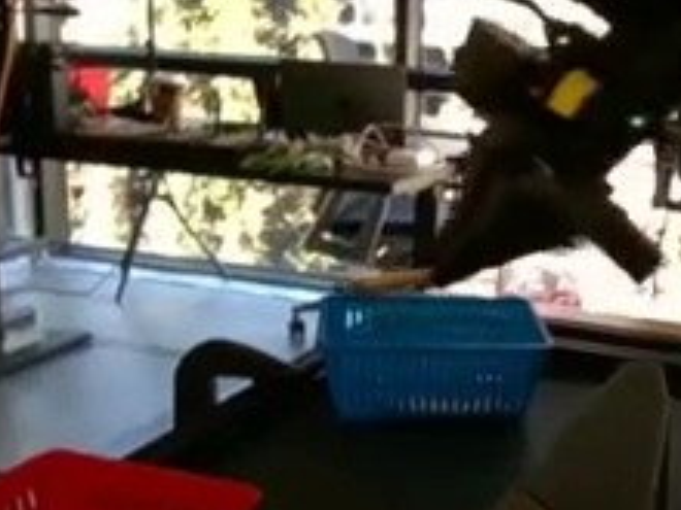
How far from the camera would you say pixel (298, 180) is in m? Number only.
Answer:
2.20
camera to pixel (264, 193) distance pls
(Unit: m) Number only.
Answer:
3.61
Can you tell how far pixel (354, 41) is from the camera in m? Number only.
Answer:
3.47
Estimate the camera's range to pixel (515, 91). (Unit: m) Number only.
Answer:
0.48
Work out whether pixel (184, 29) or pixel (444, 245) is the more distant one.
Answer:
pixel (184, 29)
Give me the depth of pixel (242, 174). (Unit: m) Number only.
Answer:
2.25
